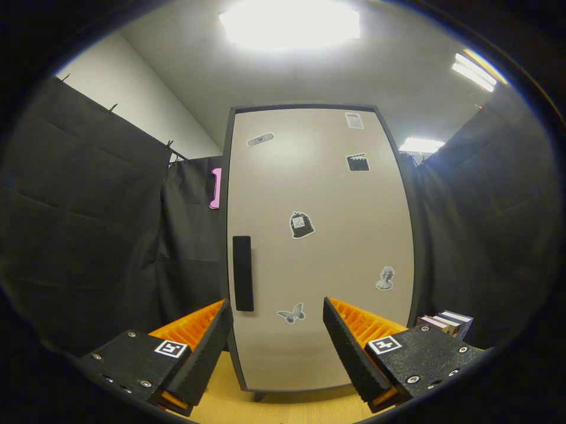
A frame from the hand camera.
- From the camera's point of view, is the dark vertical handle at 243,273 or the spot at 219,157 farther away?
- The spot at 219,157.
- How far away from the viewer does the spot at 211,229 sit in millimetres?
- Approximately 1086 millimetres.
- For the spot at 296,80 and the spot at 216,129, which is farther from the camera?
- The spot at 216,129.
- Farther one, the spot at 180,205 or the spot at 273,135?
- The spot at 180,205.
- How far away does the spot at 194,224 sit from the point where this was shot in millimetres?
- Approximately 1083 millimetres.
